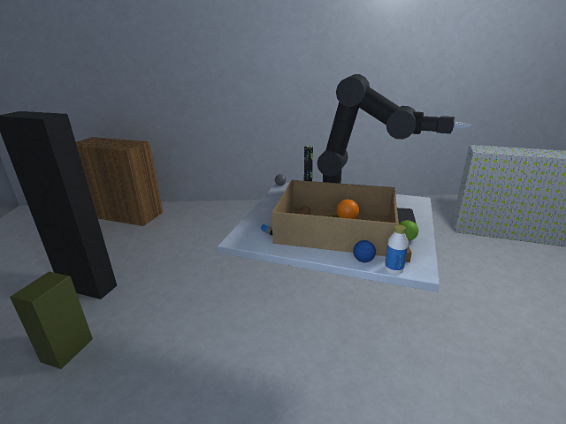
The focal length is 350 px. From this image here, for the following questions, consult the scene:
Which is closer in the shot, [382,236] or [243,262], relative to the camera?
[382,236]

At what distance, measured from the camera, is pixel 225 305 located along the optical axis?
90.78 inches

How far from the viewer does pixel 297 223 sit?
1.142m

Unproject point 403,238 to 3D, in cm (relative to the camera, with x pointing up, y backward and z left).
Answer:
(-7.4, -98.9, -34.3)

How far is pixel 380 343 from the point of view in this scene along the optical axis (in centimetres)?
199.7

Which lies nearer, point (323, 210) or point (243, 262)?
point (323, 210)

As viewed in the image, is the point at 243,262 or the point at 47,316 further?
the point at 243,262

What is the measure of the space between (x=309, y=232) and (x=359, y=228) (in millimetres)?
164

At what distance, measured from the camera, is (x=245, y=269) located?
2.654 m

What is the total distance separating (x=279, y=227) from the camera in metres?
1.166

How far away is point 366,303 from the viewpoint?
229.6 cm

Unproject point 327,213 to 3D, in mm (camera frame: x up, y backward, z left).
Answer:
(-5, -1392, -179)

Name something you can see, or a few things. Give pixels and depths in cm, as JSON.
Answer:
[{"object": "ball", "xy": [364, 251], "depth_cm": 104.9}, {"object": "box", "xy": [308, 163], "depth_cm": 152.1}, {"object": "bottle", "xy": [396, 251], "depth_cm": 99.7}]

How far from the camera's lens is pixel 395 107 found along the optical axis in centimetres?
131.4

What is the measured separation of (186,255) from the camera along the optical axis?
2.843 meters

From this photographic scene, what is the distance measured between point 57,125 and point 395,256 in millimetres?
1909

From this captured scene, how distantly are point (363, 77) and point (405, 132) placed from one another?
0.268 meters

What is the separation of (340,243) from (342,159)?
450 mm
